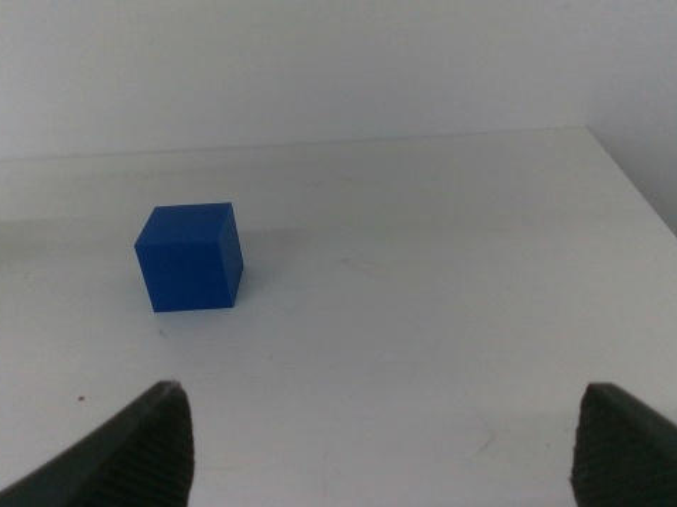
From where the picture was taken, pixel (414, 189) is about 0.54 meters away.
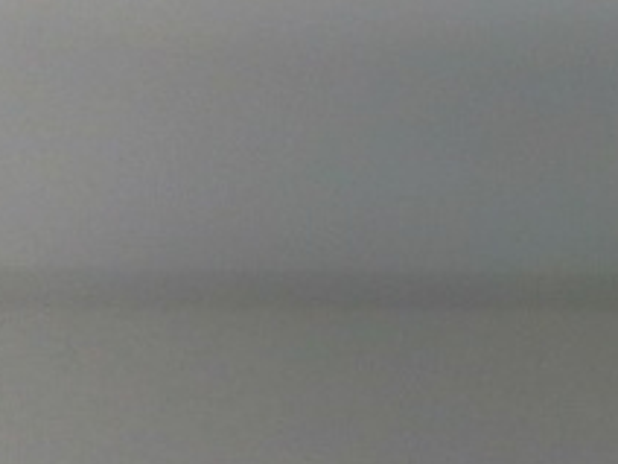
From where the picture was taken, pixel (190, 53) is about 0.57 meters away.
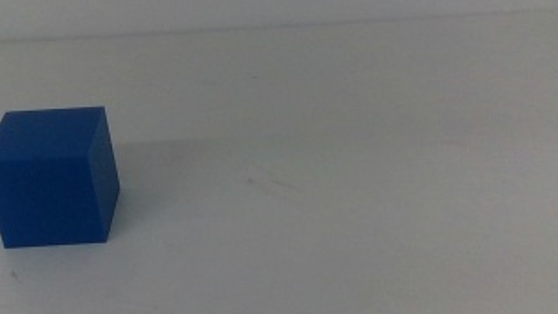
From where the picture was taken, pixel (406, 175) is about 0.45 meters away.
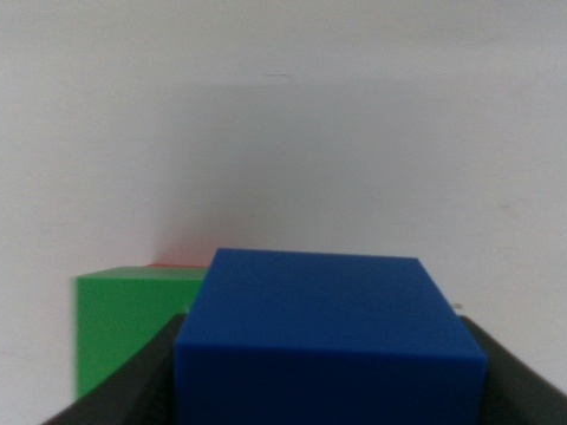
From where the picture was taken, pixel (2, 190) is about 0.29 meters away.
